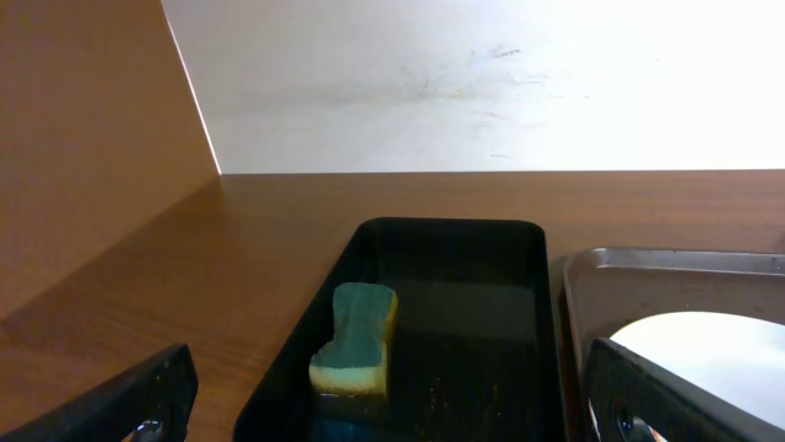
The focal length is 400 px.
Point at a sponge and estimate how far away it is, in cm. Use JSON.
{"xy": [347, 368], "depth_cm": 27.5}
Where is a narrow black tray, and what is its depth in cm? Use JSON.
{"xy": [475, 387], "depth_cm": 28.5}
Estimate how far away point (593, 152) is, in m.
0.56
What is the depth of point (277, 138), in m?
0.66
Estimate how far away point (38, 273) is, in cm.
45.7
